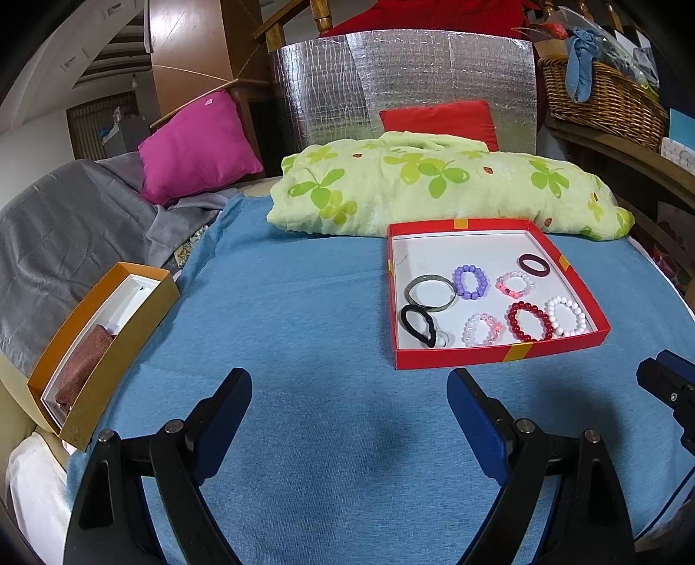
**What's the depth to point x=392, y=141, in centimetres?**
70.3 cm

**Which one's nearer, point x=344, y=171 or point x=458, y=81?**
point x=344, y=171

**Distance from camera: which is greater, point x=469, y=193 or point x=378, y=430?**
point x=469, y=193

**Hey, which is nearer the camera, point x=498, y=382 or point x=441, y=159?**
point x=498, y=382

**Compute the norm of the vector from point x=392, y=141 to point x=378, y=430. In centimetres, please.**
77.7 cm

